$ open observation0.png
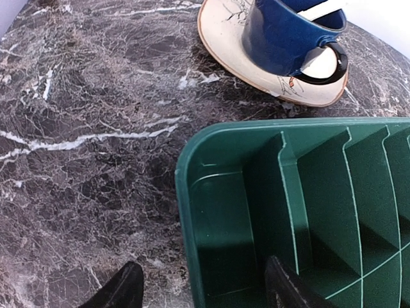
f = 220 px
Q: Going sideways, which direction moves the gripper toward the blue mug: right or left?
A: right
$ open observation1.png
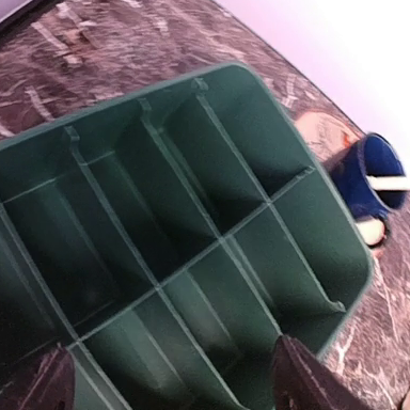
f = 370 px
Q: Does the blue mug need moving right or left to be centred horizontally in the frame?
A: left
